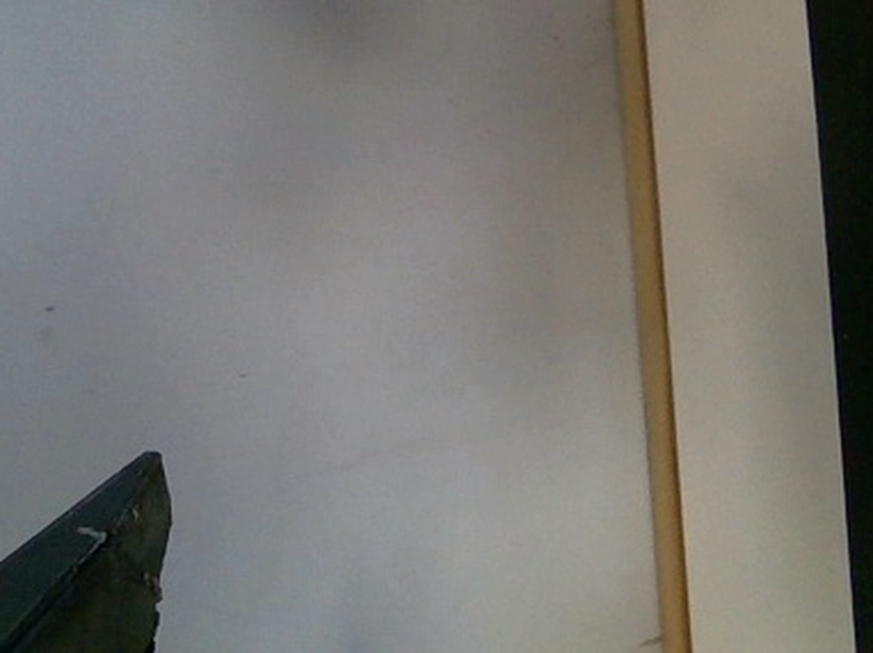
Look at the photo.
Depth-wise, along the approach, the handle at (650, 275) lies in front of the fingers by 6 inches.
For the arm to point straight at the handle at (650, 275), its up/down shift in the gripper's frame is 2 inches down.
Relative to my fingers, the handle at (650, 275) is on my right.
